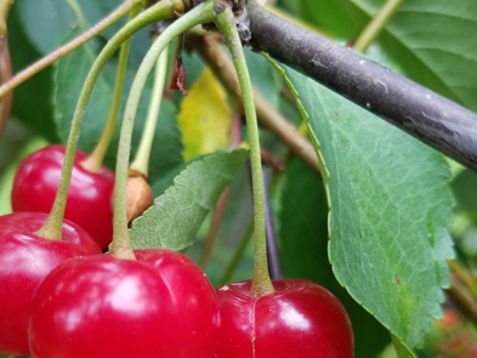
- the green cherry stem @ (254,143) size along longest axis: 3.4 centimetres.
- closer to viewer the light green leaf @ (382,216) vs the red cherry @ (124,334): The red cherry.
